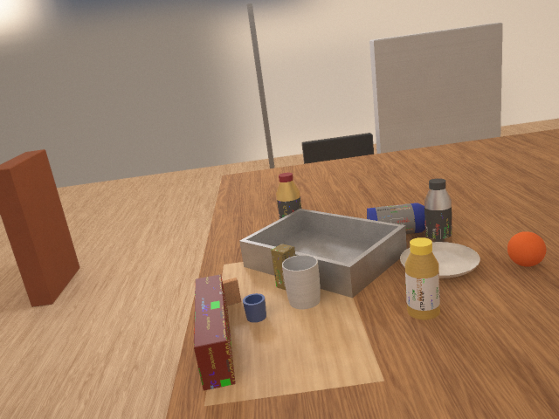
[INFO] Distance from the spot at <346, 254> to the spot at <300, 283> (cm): 19
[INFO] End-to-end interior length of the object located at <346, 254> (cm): 23
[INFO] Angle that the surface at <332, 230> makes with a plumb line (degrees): 1
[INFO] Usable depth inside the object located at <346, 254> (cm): 5
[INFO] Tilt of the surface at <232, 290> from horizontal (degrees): 90
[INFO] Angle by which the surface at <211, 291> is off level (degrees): 0
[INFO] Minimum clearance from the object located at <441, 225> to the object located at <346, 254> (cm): 5
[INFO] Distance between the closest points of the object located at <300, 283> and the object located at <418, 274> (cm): 13
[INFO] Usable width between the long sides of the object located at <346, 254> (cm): 17
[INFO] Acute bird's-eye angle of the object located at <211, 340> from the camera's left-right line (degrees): 81
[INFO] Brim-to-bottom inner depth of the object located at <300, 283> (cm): 6
